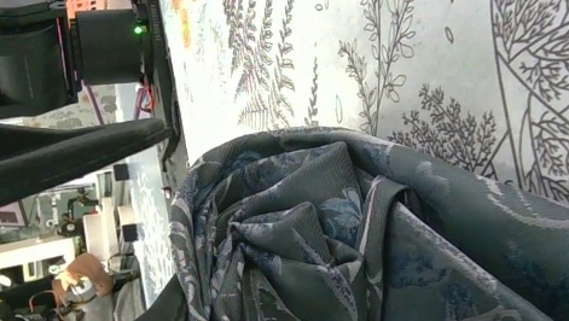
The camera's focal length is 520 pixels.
1. How far is pixel [105, 234] located from pixel [290, 46]? (Unit: cm) Round it.
98 cm
2. Compute the depth of pixel [493, 123] in camera coordinates. (Unit: cm) Round it.
11 cm
3. Is pixel [132, 36] further away from the camera than pixel [290, 46]?
yep
4. Compute the depth of pixel [471, 101] in camera coordinates. (Unit: cm) Round it.
12 cm
5. Who's closer to the camera, pixel [134, 60] or pixel [105, 234]?
pixel [134, 60]
6. I'm checking: pixel [498, 284] further than 20 cm from the camera?
nope
